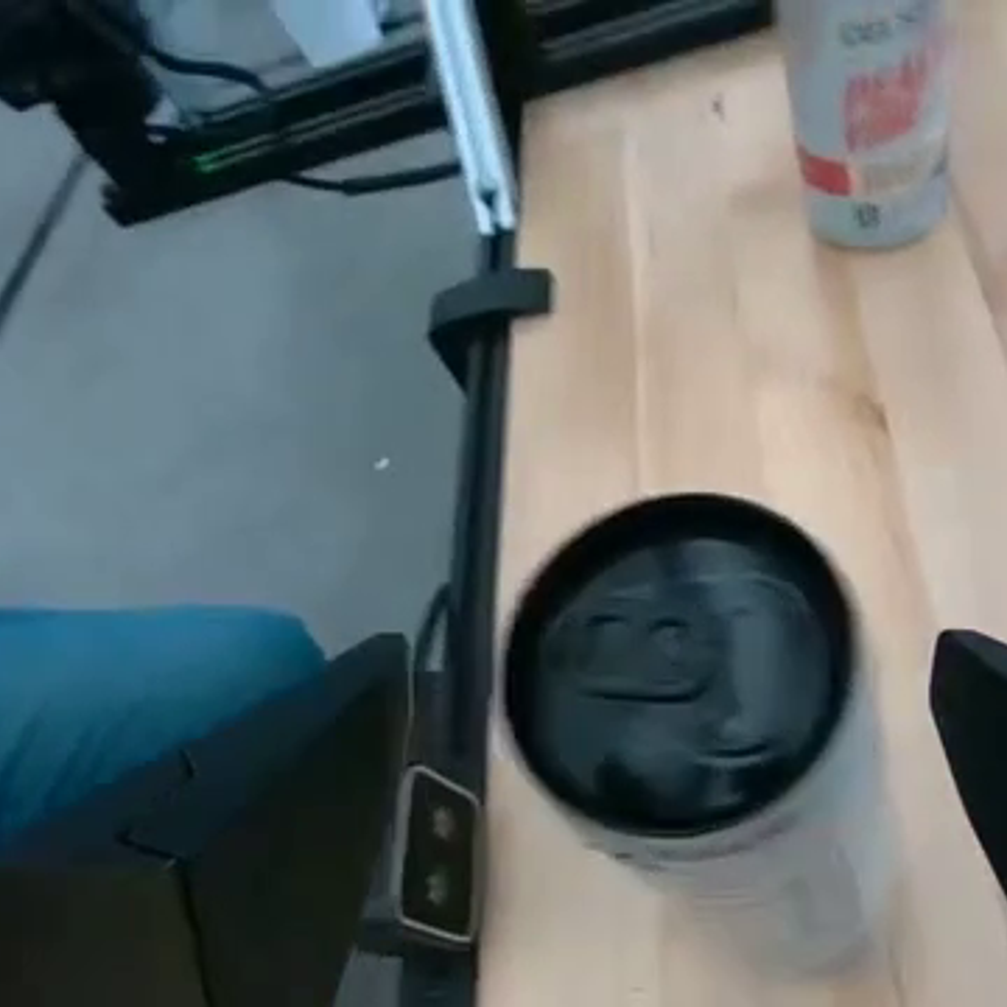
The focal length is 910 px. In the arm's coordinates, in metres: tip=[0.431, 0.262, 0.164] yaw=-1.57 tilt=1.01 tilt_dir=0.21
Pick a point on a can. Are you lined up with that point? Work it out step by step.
Can: pixel (681, 686)
Spot straight below the gripper: (717, 717)
Gap right in the picture ≈ -0.005 m
Gap up in the picture ≈ 0.005 m
Picture right, in the arm's axes = (cos(yaw), sin(yaw)) = (cos(-1.57), sin(-1.57)) = (0.001, -1.000)
Picture up, in the arm's axes = (-sin(yaw), cos(yaw)) = (1.000, 0.001)
Move = gap right * picture right + gap up * picture up = -0.005 * (0.001, -1.000) + 0.005 * (1.000, 0.001) = (0.005, 0.005) m
Goal = tip + move = (0.431, 0.262) + (0.005, 0.005) = (0.436, 0.267) m
Distance to move = sqrt(0.005^2 + 0.005^2) = 0.007 m
Lined up (within 0.02 m)? 0.007 < 0.02, so yes
